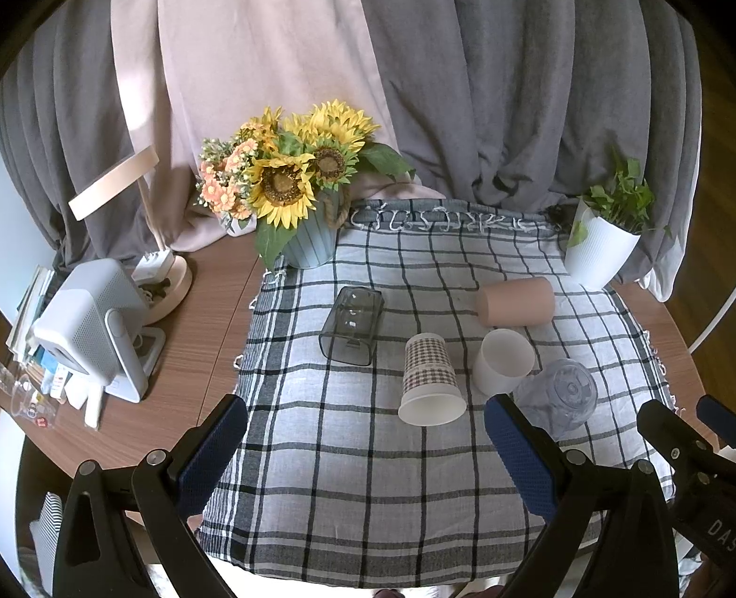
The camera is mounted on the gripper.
190 millimetres — is the spot at pixel (x=505, y=420) closer than that to the camera? True or false? True
Need the farther of the spot at pixel (x=349, y=341) and the spot at pixel (x=412, y=263) from the camera. The spot at pixel (x=412, y=263)
camera to the spot at pixel (x=531, y=116) distance pls 386 millimetres
